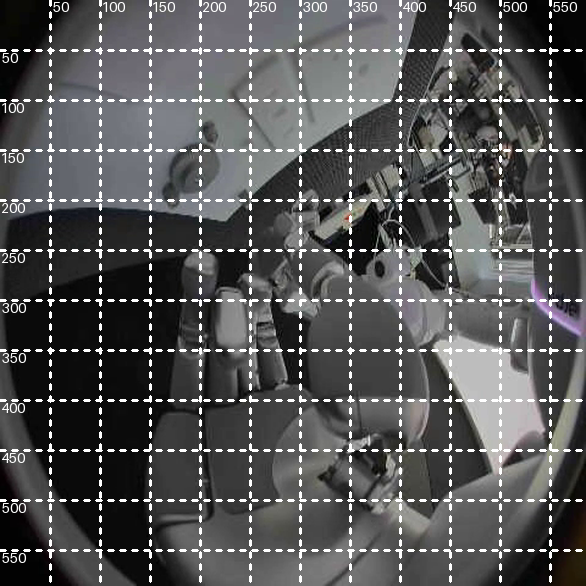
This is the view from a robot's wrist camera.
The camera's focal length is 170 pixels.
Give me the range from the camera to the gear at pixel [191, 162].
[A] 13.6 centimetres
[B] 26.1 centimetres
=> A
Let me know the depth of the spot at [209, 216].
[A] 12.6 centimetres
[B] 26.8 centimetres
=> B
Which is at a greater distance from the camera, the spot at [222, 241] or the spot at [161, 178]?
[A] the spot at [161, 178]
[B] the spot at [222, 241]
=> B
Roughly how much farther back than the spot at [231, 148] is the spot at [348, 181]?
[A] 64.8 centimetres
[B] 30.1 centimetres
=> B
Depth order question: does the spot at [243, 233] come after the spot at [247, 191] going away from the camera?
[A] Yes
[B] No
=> A
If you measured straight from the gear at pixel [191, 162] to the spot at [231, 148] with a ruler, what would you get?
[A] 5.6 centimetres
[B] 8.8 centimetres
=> A
